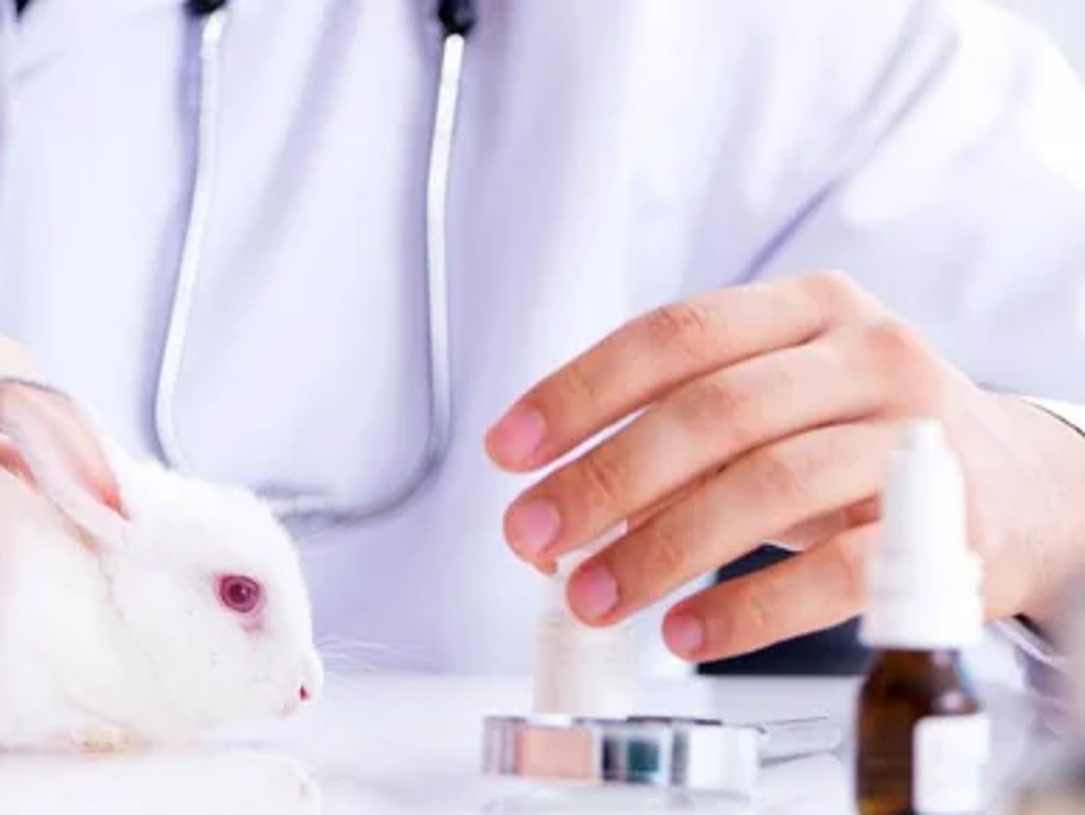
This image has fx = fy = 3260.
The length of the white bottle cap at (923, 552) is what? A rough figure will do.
5cm
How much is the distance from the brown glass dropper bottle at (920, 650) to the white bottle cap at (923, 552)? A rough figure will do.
2cm
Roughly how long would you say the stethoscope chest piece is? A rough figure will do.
8cm
